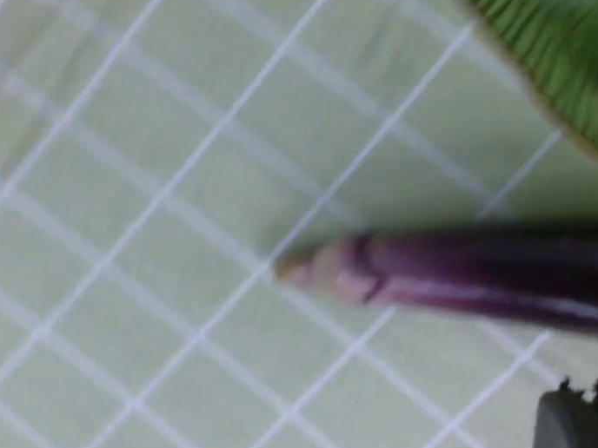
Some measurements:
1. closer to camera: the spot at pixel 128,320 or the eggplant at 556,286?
the eggplant at 556,286
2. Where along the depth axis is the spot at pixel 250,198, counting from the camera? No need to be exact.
about 305 millimetres
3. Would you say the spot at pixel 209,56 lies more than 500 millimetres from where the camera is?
no
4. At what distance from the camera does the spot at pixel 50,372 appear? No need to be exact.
about 316 millimetres
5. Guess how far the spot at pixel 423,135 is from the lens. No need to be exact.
about 298 millimetres
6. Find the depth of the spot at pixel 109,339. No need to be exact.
about 313 millimetres
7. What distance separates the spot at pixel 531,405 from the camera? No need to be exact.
about 302 millimetres
